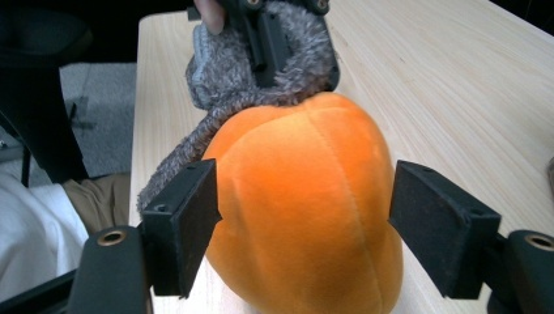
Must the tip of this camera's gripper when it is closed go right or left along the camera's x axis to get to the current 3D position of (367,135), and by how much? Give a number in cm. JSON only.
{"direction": "right", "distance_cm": 3.2}

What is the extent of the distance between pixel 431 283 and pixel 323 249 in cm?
14.5

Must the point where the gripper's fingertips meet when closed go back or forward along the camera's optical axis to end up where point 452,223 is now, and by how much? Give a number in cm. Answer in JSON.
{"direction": "back", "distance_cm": 4.3}

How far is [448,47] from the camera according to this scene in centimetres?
40.3

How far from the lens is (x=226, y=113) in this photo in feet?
0.458

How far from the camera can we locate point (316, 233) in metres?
0.107

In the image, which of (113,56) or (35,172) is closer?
(35,172)

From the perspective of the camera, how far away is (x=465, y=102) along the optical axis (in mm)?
327

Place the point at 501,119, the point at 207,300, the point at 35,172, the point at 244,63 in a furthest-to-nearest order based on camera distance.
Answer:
the point at 35,172 → the point at 501,119 → the point at 207,300 → the point at 244,63

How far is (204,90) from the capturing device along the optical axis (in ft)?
0.496

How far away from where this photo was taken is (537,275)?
0.173 ft

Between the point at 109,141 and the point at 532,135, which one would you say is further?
the point at 109,141

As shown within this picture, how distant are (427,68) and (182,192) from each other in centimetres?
39.1

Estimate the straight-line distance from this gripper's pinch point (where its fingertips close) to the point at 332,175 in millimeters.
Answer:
14

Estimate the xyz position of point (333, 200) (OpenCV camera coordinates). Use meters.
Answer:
(0.023, 0.018, 0.114)

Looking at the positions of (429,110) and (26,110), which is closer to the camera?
(429,110)

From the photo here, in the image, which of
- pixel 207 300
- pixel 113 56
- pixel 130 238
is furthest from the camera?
pixel 113 56

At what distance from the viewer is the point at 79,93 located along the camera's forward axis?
1364 millimetres

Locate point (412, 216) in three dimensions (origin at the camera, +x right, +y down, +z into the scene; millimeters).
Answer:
(42, 18, 87)

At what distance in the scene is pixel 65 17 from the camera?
34.0 cm

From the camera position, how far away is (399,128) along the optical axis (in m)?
0.300

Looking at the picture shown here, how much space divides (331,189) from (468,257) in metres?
0.054

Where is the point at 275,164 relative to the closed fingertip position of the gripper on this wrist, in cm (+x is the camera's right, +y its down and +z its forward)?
(-1.0, -0.4, 0.7)

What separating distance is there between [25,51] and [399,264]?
1.297 ft

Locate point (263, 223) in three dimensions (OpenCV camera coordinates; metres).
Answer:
(-0.006, 0.028, 0.121)

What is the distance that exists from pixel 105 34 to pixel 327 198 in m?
1.385

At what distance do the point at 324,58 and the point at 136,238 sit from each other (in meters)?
0.110
